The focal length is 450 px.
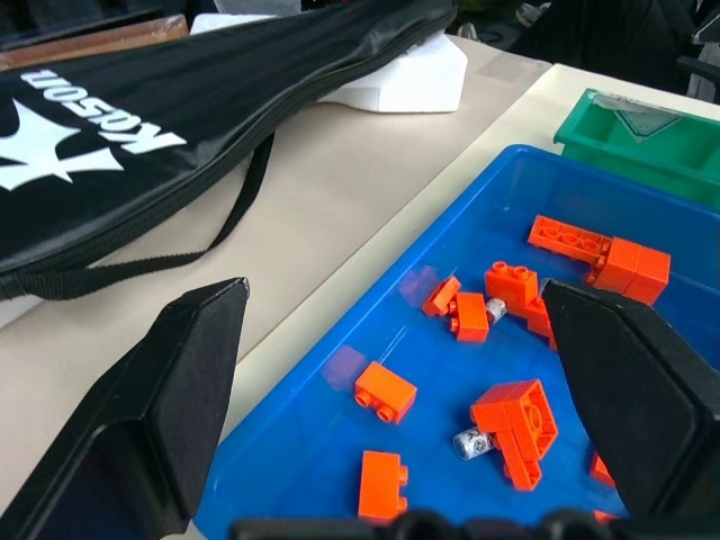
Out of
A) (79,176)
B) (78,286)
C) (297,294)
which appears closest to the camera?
(78,286)

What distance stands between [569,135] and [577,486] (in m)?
0.249

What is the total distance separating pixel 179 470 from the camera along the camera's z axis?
0.211ft

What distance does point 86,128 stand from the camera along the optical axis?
26.7cm

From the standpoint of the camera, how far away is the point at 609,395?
7.4cm

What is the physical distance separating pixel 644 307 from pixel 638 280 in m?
0.237

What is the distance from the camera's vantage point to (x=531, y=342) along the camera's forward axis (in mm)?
280

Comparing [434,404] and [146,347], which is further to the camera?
[434,404]

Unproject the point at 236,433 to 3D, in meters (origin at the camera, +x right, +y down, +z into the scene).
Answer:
(-0.049, 0.064, 0.174)

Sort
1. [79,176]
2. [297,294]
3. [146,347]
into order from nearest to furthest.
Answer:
[146,347] → [79,176] → [297,294]

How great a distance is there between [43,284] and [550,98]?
22.61 inches

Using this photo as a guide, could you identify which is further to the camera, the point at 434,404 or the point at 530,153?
the point at 530,153

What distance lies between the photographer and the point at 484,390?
0.834 ft

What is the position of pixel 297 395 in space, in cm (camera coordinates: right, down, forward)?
(-2.7, 5.3, 19.1)

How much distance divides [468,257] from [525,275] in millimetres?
62

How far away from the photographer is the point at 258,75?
0.333m

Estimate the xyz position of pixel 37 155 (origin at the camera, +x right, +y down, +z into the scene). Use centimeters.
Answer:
(-18.0, -6.5, 24.4)

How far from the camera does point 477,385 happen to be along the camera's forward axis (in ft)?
0.843

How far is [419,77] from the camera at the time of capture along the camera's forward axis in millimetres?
475

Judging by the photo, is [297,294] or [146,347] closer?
[146,347]

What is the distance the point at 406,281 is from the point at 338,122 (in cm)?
28.7

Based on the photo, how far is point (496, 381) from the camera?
25.9 cm
